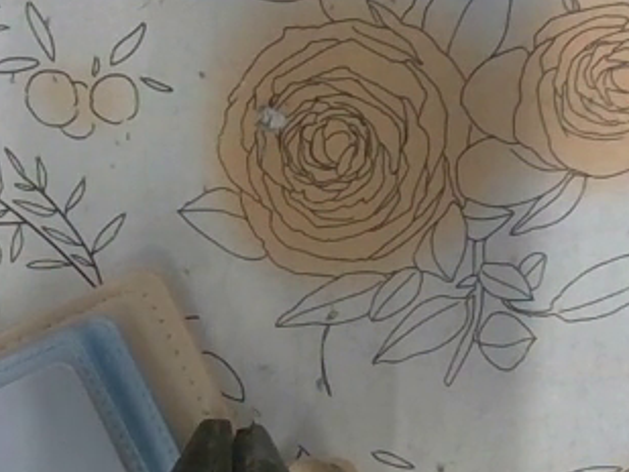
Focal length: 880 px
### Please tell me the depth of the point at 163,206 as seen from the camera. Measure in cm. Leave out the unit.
14.7

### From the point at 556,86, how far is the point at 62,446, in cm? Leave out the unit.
9.9

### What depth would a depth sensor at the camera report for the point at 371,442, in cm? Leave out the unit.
14.9

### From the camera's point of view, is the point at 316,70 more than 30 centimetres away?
nope

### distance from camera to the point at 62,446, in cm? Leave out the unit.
14.5

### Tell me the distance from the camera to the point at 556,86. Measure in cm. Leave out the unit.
14.3

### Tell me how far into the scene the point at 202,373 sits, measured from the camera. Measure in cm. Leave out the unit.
14.9

